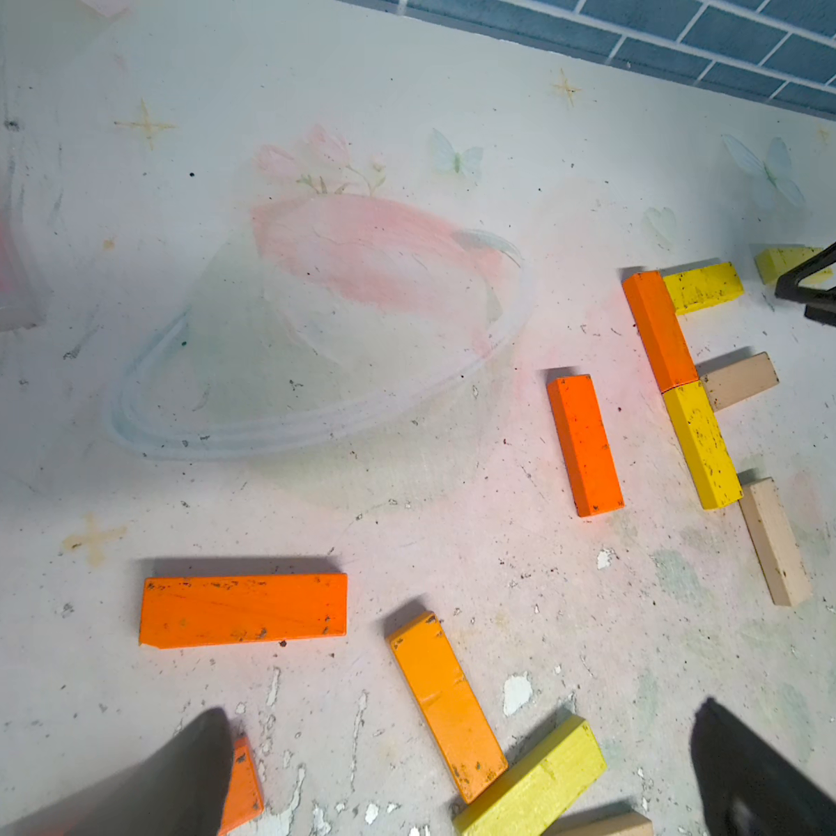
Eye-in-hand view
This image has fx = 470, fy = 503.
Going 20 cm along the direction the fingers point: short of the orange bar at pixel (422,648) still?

No.

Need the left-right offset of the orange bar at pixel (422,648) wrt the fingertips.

Looks like 2.1 cm left.

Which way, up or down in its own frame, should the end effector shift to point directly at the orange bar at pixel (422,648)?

Move down.

